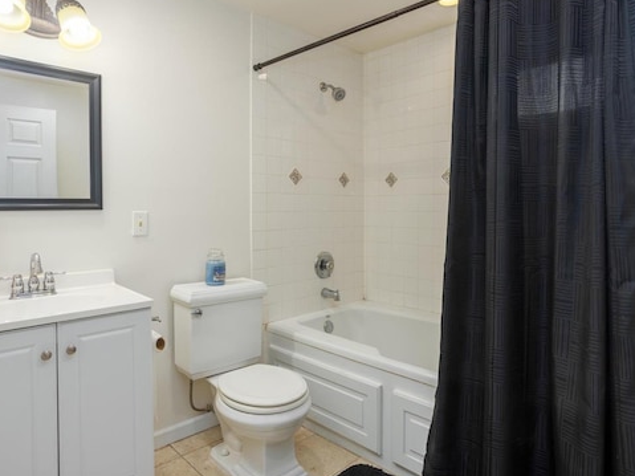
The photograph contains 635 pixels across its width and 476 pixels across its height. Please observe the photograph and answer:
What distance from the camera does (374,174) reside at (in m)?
3.13

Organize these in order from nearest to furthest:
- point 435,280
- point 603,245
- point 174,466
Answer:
point 603,245 < point 174,466 < point 435,280

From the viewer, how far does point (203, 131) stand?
231 cm

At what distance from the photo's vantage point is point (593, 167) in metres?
1.24

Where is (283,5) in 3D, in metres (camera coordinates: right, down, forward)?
(-0.20, -1.33, 2.38)

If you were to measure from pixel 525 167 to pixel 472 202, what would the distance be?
212mm

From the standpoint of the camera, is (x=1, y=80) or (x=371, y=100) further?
(x=371, y=100)

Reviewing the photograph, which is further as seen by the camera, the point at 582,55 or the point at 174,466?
the point at 174,466

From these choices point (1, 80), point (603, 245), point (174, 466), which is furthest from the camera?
point (174, 466)

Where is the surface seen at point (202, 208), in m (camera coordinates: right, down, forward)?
(-0.63, -0.16, 2.34)

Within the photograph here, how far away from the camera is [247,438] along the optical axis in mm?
1888

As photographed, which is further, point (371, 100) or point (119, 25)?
point (371, 100)

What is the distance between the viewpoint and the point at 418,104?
111 inches

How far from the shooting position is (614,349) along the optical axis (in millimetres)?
1216

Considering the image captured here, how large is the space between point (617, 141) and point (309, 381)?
1.82 m

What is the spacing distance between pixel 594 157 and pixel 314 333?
5.48 feet

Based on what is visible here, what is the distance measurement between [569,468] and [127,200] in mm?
2046

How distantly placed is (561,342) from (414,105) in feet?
6.38

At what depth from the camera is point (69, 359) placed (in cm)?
147

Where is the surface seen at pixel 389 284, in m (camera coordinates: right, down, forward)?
(0.52, 0.33, 3.07)

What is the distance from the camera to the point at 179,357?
2.20 metres

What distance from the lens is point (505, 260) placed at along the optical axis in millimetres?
1434

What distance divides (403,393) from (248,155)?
1.54 metres
